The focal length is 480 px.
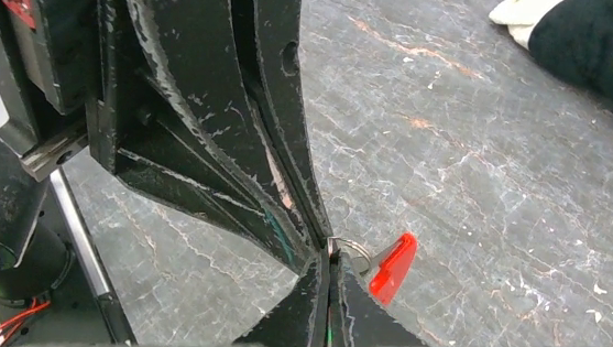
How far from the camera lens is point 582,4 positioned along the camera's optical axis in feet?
1.503

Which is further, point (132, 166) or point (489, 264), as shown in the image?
point (489, 264)

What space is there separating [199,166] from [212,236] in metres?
0.288

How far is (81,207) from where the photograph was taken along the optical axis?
45.0cm

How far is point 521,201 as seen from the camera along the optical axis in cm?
44.0

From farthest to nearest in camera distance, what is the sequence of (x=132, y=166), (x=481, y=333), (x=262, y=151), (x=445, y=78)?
1. (x=445, y=78)
2. (x=481, y=333)
3. (x=132, y=166)
4. (x=262, y=151)

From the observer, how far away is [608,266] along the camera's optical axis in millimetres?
399

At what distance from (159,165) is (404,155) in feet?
1.174

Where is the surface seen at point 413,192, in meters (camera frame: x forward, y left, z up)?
(0.449, -0.102, -0.018)

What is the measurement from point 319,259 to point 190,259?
302 millimetres

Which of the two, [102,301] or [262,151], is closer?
[262,151]

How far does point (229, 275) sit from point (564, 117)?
1.262 ft

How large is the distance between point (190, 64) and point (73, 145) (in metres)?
0.072

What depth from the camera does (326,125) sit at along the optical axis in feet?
1.639

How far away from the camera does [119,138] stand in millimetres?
137

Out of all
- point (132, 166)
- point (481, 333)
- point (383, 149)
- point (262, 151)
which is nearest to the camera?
point (262, 151)

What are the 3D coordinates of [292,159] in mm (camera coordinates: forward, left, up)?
(140, 4, 4)

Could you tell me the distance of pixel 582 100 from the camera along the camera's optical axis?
512 mm

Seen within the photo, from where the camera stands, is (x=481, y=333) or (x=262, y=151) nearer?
(x=262, y=151)

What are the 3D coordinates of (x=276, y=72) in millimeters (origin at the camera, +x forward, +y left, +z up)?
(125, 7, 26)

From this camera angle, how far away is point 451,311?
38.1 cm

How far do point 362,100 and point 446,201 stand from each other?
0.147 metres

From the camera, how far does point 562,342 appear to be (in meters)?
0.363
